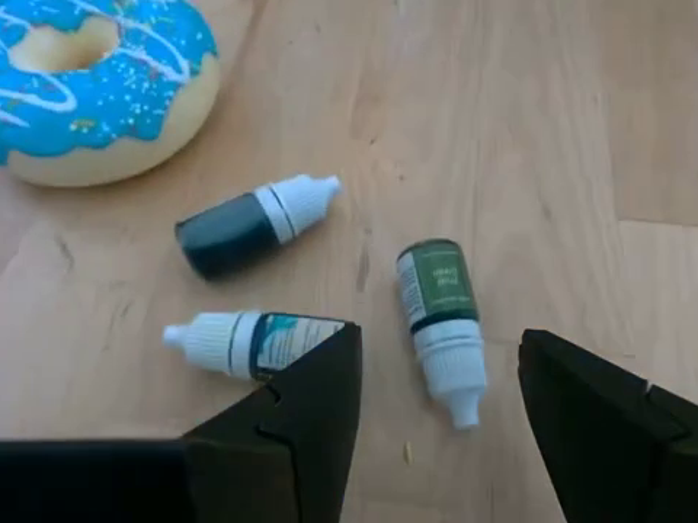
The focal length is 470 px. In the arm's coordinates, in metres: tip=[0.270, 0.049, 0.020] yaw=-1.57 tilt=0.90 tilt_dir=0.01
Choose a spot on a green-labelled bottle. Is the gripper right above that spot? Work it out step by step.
Green-labelled bottle: at (442, 327)
Going straight down, the gripper lands at: (436, 357)
Gap right in the picture ≈ 0.002 m
Gap up in the picture ≈ 0.007 m
Picture right, in the arm's axes = (cos(yaw), sin(yaw)) = (cos(-1.57), sin(-1.57)) = (0.001, -1.000)
Picture up, in the arm's axes = (-sin(yaw), cos(yaw)) = (1.000, 0.001)
Move = gap right × picture right + gap up × picture up = 0.002 × (0.001, -1.000) + 0.007 × (1.000, 0.001) = (0.007, -0.002) m
Goal = tip + move = (0.270, 0.049) + (0.007, -0.002) = (0.277, 0.047) m
Length of the move = √(0.007² + (-0.002)²) = 0.007 m
Lined up (within 0.02 m)? 0.007 < 0.02, so yes
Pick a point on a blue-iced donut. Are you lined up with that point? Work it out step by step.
Blue-iced donut: at (73, 79)
Going straight down, the gripper lands at: (436, 357)
Gap right in the picture ≈ -0.106 m
Gap up in the picture ≈ 0.077 m
Picture right, in the arm's axes = (cos(yaw), sin(yaw)) = (cos(-1.57), sin(-1.57)) = (0.001, -1.000)
Picture up, in the arm's axes = (-sin(yaw), cos(yaw)) = (1.000, 0.001)
Move = gap right × picture right + gap up × picture up = -0.106 × (0.001, -1.000) + 0.077 × (1.000, 0.001) = (0.077, 0.106) m
Goal = tip + move = (0.270, 0.049) + (0.077, 0.106) = (0.347, 0.155) m
Length of the move = √(0.077² + 0.106²) = 0.131 m
Lined up (within 0.02 m)? 0.131 ≥ 0.02, so no
